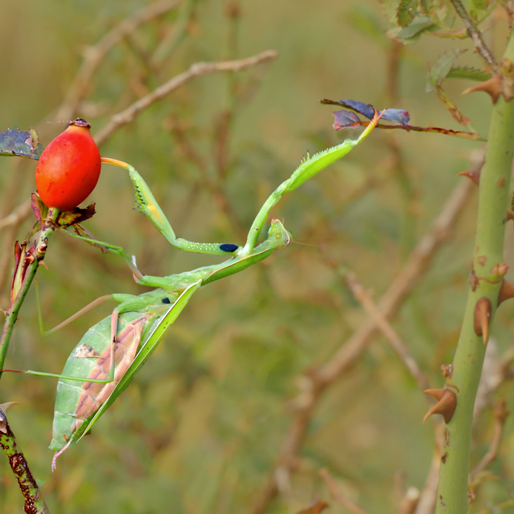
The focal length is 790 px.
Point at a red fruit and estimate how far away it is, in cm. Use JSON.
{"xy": [68, 167], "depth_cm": 14.1}
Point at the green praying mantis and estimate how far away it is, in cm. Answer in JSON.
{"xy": [157, 305], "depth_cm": 18.4}
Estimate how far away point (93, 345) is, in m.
0.170
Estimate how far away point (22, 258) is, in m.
0.141
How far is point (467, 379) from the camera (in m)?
0.151
